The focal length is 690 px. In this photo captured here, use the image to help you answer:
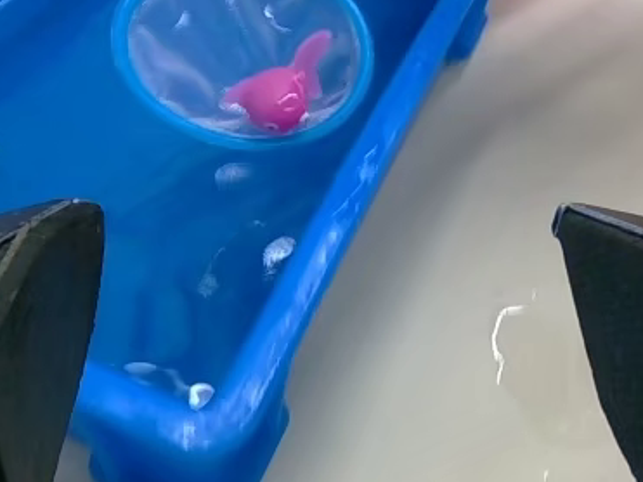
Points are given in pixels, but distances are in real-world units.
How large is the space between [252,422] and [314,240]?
49mm

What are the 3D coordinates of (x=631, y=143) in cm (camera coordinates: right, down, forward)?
(14.1, -4.5, 31.6)

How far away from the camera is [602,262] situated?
3.51 inches

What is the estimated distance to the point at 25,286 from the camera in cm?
6.5

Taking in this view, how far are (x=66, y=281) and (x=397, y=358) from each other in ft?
0.545

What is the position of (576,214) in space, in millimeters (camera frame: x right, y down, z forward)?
(35, -4, 96)

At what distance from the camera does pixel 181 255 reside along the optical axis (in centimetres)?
23.0

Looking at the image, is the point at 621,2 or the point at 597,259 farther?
the point at 621,2

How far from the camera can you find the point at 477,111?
322mm

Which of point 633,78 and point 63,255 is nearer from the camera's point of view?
point 63,255

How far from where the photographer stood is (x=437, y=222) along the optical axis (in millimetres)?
270

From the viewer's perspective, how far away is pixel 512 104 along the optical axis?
32.8cm

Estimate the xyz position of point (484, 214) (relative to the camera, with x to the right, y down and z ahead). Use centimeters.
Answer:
(6.5, -1.1, 27.8)

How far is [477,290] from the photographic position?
0.252 m

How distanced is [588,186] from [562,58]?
0.093m

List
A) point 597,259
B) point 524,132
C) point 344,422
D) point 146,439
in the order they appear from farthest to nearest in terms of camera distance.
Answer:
point 524,132 > point 344,422 > point 146,439 > point 597,259

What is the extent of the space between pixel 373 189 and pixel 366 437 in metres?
0.082

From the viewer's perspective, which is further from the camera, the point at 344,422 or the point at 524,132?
the point at 524,132

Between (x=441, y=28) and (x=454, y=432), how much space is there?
0.124 m

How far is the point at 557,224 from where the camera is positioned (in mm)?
103

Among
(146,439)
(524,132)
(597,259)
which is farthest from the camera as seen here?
(524,132)

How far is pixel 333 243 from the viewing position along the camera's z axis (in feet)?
0.547
